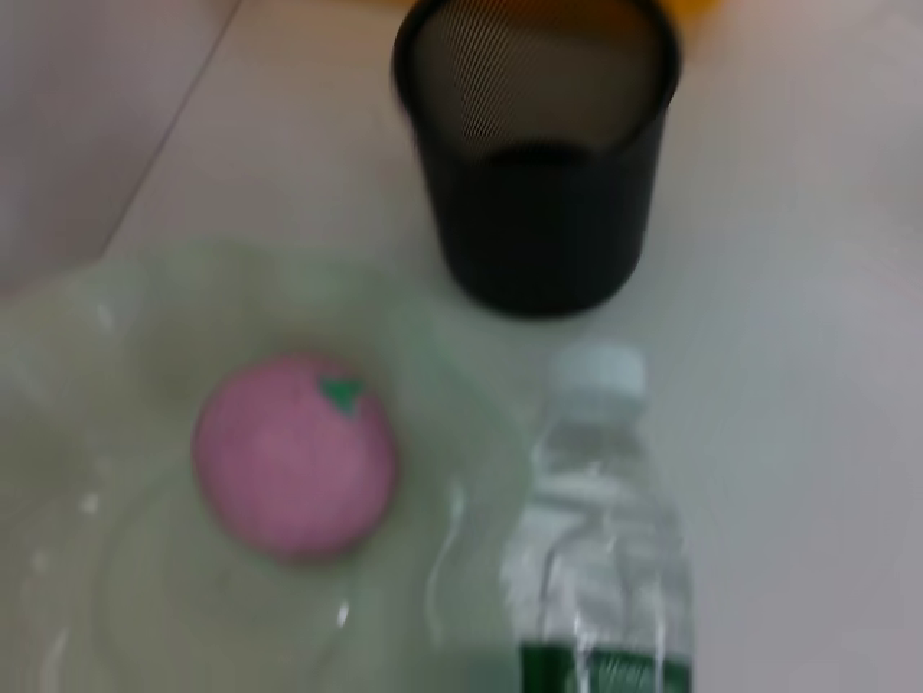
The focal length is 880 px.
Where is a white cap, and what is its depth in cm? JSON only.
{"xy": [597, 376], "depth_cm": 27.6}
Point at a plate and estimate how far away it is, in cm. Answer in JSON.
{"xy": [130, 595], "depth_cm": 30.6}
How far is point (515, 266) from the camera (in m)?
0.30
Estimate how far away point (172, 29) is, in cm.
37.2
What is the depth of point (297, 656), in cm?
29.2
